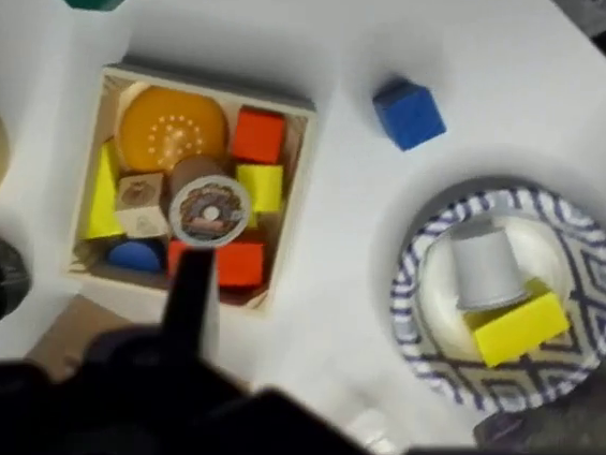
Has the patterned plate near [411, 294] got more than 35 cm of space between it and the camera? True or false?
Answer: True.
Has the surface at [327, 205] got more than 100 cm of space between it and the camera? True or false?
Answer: False.
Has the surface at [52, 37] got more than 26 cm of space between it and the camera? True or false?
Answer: True.
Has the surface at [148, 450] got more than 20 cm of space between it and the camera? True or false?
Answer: False.
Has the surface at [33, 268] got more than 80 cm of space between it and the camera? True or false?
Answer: False.
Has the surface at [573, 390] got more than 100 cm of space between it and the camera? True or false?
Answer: False.
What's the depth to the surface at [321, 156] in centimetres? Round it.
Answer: Estimated at 53 cm.
